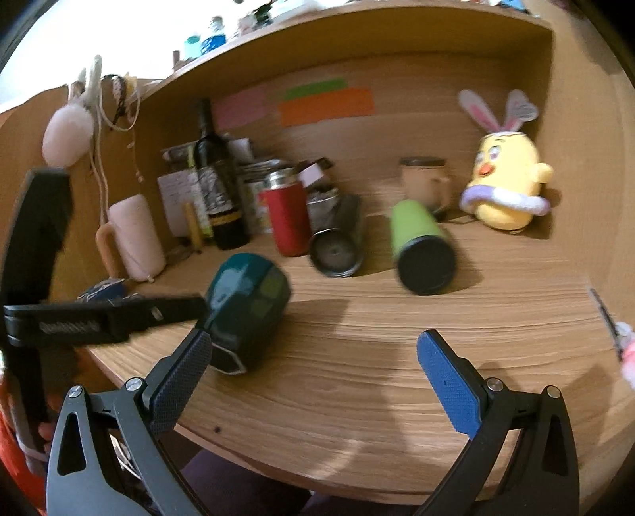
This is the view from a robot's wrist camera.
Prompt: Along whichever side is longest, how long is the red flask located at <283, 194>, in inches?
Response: I'd guess 5.2 in.

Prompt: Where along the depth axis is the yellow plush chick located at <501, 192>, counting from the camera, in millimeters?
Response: Approximately 272 mm.

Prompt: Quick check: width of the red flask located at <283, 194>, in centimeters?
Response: Around 5.6 cm, I'd say.

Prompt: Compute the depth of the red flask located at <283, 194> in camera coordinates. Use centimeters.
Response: Somewhere near 32.8 cm.

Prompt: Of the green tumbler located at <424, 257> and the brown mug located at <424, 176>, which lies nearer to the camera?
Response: The green tumbler is nearer.

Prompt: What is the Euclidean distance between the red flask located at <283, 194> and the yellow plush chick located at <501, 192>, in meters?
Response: Around 0.325 m, point to point.

